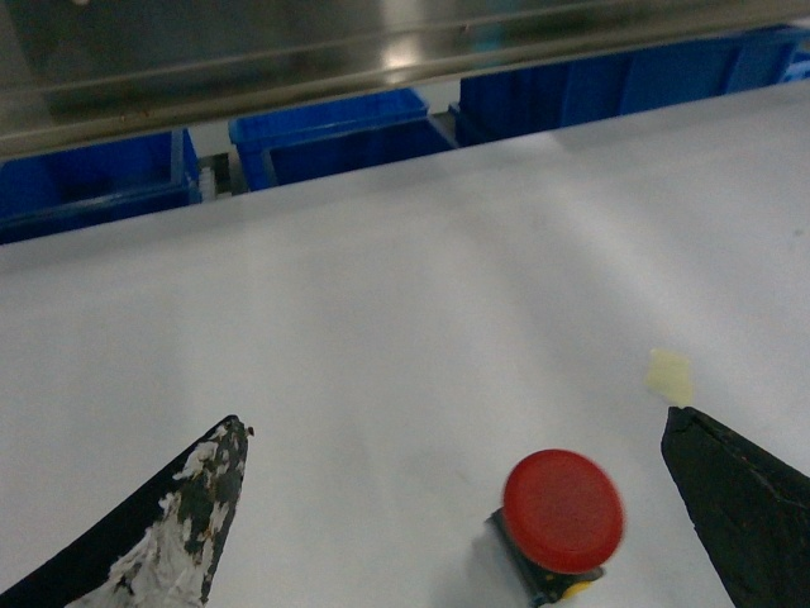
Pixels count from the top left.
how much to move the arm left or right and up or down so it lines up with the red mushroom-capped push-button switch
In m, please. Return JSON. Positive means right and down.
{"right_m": 0.037, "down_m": 0.063}
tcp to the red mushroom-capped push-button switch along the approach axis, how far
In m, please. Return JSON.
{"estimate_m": 0.032}
